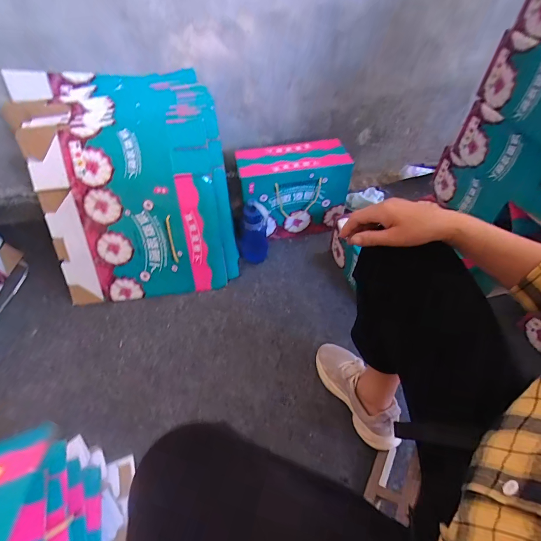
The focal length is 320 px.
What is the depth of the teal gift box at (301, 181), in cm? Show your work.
Edges: (236, 166), (353, 166)
Real span ≈ 38.2 cm
Apparent span = 353 - 236 = 117 px
Distance = focal length * real span / apparent span = 320 * 38.2 / 117 = 104.5 cm
